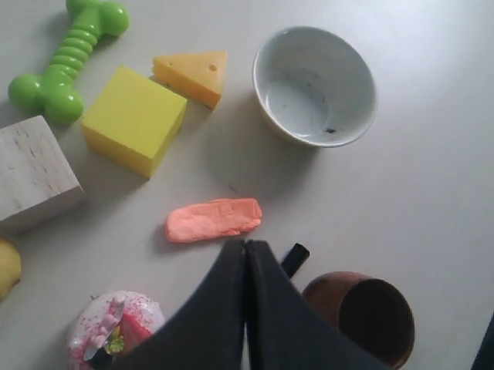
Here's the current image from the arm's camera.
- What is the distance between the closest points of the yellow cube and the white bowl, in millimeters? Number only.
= 66
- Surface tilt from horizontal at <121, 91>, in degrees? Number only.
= 1
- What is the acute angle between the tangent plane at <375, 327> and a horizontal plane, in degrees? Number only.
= 70
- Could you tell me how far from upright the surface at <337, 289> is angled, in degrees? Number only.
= 6
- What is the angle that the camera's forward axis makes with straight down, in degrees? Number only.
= 21
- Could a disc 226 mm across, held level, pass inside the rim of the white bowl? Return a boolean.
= false
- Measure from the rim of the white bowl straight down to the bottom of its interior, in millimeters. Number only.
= 47
